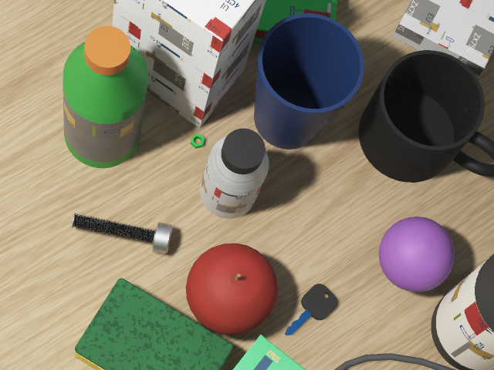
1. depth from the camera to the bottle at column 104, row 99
about 89.4 centimeters
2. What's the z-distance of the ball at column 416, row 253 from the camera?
about 96.5 centimeters
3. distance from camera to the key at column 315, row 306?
about 99.6 centimeters
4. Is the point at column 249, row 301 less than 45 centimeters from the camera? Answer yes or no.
no
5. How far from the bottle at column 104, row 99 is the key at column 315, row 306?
about 23.4 centimeters
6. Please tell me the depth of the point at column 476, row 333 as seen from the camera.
about 91.5 centimeters
